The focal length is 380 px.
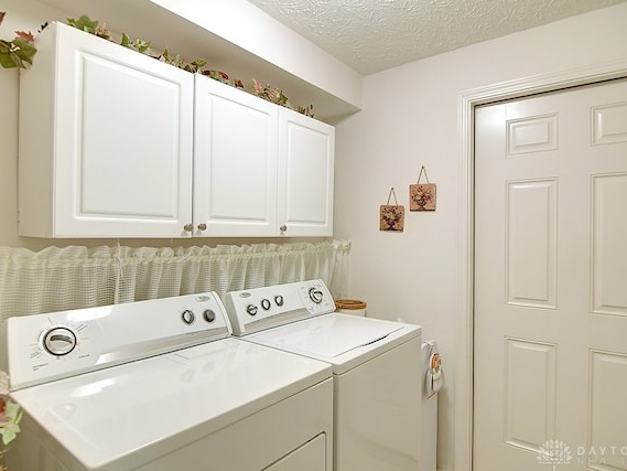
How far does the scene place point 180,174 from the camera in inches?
54.7

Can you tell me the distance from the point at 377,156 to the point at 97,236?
5.59 ft

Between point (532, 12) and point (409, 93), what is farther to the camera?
point (409, 93)

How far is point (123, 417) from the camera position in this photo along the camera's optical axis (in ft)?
2.79

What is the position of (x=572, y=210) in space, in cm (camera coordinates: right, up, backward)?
(126, 12, -182)

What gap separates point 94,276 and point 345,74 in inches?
69.4

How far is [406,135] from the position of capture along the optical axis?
2.27 metres

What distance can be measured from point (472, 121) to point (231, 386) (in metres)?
1.85

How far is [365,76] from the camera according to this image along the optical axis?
2437mm

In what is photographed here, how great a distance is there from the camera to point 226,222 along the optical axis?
5.13 feet

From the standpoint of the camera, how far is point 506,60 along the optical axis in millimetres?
1943

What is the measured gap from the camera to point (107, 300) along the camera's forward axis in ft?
4.49

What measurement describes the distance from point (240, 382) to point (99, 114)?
36.4 inches

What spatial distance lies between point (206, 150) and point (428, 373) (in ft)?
4.97

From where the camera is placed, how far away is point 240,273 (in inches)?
71.0

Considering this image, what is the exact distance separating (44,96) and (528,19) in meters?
2.03

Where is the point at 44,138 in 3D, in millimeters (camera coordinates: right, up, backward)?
(-810, 292, -1133)

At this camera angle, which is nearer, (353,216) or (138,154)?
(138,154)

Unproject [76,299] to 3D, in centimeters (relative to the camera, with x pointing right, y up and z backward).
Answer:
(-82, -22, -130)

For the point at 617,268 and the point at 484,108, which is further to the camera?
the point at 484,108

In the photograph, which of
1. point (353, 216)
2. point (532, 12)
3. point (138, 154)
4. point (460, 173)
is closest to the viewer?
point (138, 154)

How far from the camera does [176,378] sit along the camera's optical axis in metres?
1.08

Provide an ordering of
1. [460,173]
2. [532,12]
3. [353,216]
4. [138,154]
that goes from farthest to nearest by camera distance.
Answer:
[353,216] > [460,173] > [532,12] > [138,154]
